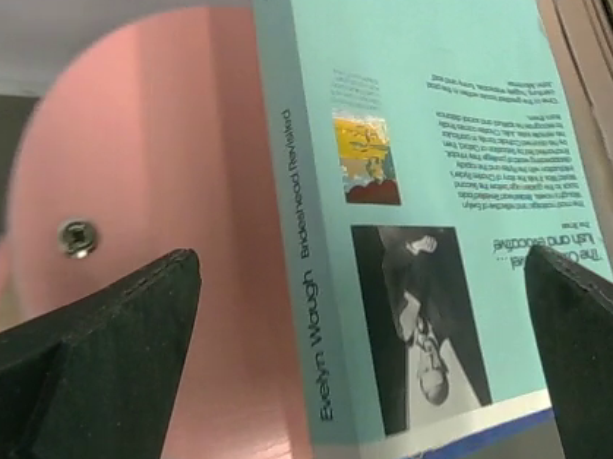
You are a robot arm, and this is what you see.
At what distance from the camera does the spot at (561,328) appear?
Around 12.0 centimetres.
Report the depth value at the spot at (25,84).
Approximately 54.6 centimetres.
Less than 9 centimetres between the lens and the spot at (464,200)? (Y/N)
N.
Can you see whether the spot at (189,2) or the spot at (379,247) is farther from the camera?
The spot at (189,2) sits farther back.
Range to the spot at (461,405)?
Estimated at 16.7 centimetres.
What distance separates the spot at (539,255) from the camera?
Roughly 13.6 centimetres from the viewpoint.
